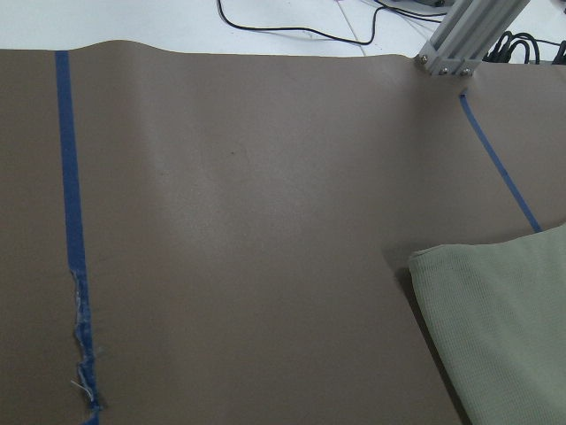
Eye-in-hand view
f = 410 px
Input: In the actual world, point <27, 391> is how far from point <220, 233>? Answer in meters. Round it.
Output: 0.15 meters
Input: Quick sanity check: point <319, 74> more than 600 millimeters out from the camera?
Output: no
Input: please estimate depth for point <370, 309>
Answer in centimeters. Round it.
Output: 30 centimeters
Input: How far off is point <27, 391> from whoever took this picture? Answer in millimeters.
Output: 222 millimeters
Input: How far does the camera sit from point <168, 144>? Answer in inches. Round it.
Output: 13 inches
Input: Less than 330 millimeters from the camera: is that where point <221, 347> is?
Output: yes
